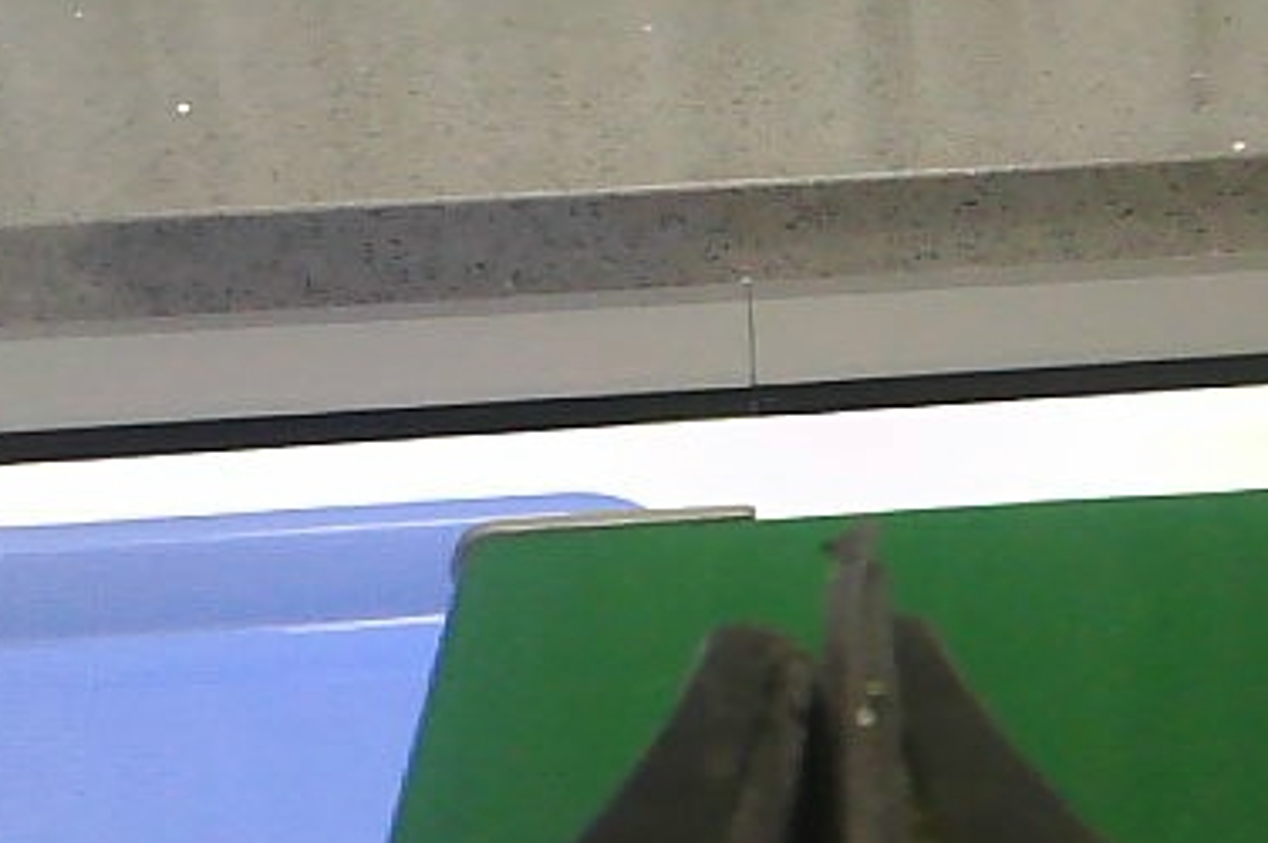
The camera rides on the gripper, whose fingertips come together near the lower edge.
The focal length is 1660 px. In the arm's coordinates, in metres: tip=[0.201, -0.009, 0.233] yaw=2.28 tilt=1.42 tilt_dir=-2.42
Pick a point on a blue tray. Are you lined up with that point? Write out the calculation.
Blue tray: pixel (65, 777)
Where the gripper would land if lowered straight down: below the image
Offset right in the image ~ -0.205 m
Offset up in the image ~ 0.257 m
Image right, in the arm's axes = (cos(yaw), sin(yaw)) = (cos(2.28), sin(2.28)) = (-0.651, 0.759)
Image up, in the arm's axes = (-sin(yaw), cos(yaw)) = (-0.759, -0.651)
Move = offset right * image right + offset up * image up = -0.205 * (-0.651, 0.759) + 0.257 * (-0.759, -0.651) = (-0.062, -0.323) m
Target = tip + move = (0.201, -0.009) + (-0.062, -0.323) = (0.139, -0.332) m
Distance to move = sqrt((-0.062)**2 + (-0.323)**2) = 0.329 m
Lined up (within 0.02 m)? 0.329 >= 0.02, so no
